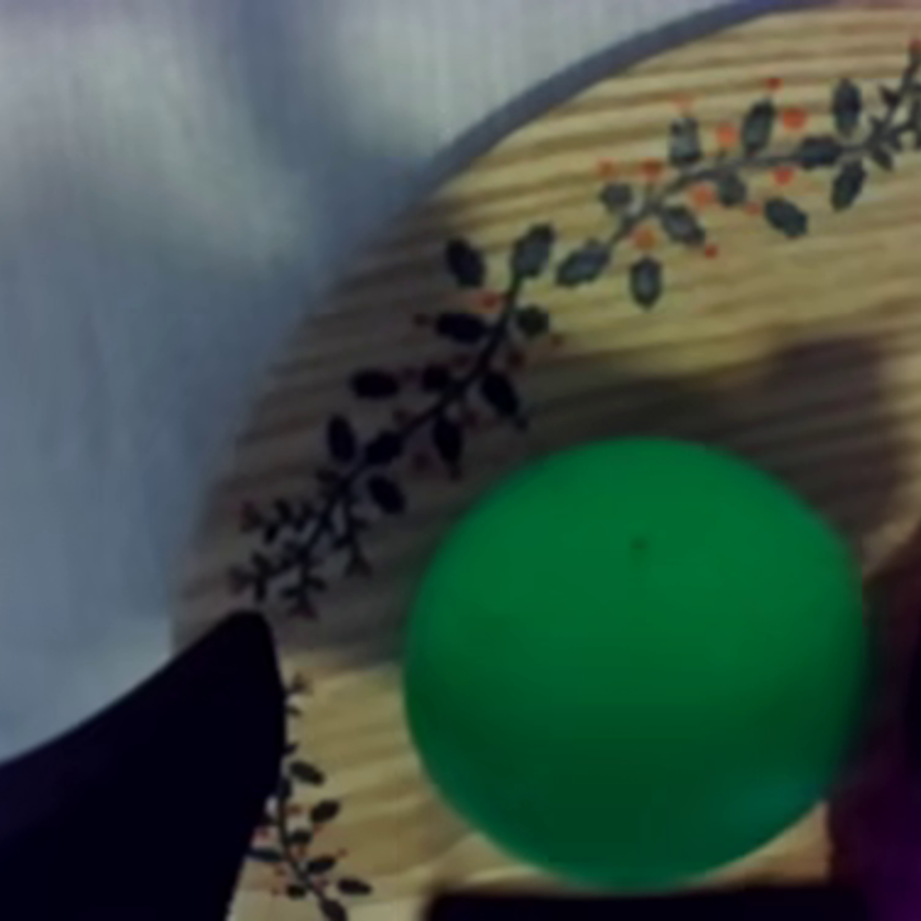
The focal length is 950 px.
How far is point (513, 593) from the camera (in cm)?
13.0
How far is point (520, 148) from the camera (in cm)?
13.8
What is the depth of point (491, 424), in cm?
15.8
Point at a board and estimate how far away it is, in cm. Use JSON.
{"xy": [745, 319], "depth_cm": 15.4}
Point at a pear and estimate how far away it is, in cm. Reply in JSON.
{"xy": [635, 655], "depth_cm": 12.7}
